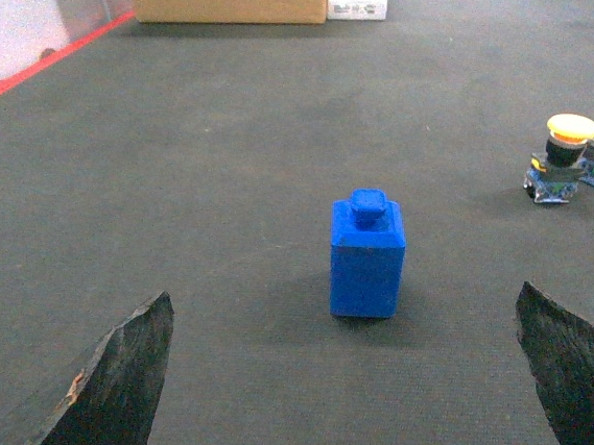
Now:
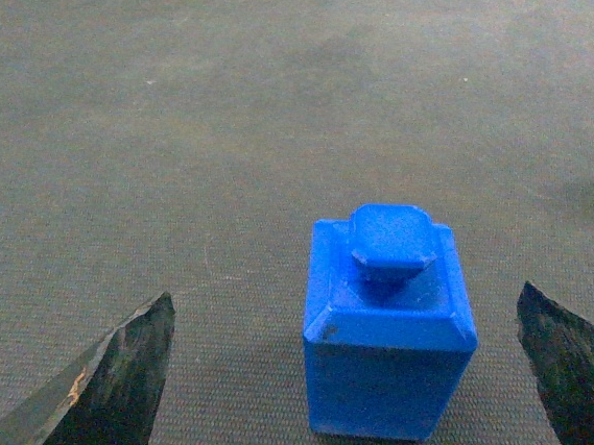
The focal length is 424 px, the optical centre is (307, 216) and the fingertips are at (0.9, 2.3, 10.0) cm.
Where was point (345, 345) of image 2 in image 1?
[349, 247]
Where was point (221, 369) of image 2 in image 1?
[279, 290]
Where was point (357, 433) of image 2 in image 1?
[356, 313]
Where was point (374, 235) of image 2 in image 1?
[360, 200]
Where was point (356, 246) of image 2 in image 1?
[353, 204]
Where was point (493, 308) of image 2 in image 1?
[432, 260]
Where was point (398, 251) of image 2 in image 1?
[370, 205]
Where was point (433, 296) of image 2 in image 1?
[387, 226]
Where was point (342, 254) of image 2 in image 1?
[347, 212]
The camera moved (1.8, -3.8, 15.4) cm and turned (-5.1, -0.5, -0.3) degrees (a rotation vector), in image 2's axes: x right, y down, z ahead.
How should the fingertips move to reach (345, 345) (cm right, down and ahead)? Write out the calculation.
In image 1: (349, 247)
Lens distortion: small
Corrected for the turn = (349, 247) rotated by (5.1, 0.5, 0.3) degrees = (353, 209)
Parallax in y = 209 − 345 = -136 px
Pixels from centre = 209 − 216 = -7 px
Depth = (focal length × move down − pixels from centre × move ahead) ÷ parallax = (424 × (-3.8) − (-7) × 15.4) ÷ (-136) = (-1611.2 − (-107.8)) ÷ (-136) = -1503.4 ÷ (-136) = 11.1 cm
Right of the camera = (x − centre x) × depth ÷ focal length = (345 − 307) × 11.1 ÷ 424 = 1.0 cm
Down from the camera = (y − centre y) × depth ÷ focal length = (345 − 216) × 11.1 ÷ 424 = 3.4 cm
From the fingertips = (right, down, depth) − fingertips = (1.0, 3.4, 11.1) − (0.9, 2.3, 10.0) = (0.1, 1.1, 1.1) cm
Would closing now pinch that exact spot? maybe
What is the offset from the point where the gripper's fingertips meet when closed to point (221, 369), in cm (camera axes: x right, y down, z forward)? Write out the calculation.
In image 1: (279, 290)
Lens distortion: small
Corrected for the turn = (279, 290) rotated by (5.1, 0.5, 0.3) degrees = (283, 251)
Parallax in y = 251 − 369 = -118 px
Pixels from centre = 251 − 216 = 35 px
Depth = (focal length × move down − pixels from centre × move ahead) ÷ parallax = (424 × (-3.8) − 35 × 15.4) ÷ (-118) = (-1611.2 − 539) ÷ (-118) = -2150.2 ÷ (-118) = 18.2 cm
Right of the camera = (x − centre x) × depth ÷ focal length = (221 − 307) × 18.2 ÷ 424 = -3.7 cm
Down from the camera = (y − centre y) × depth ÷ focal length = (369 − 216) × 18.2 ÷ 424 = 6.6 cm
From the fingertips = (right, down, depth) − fingertips = (-3.7, 6.6, 18.2) − (0.9, 2.3, 10.0) = (-4.6, 4.3, 8.2) cm
Would closing now pinch that exact spot? no
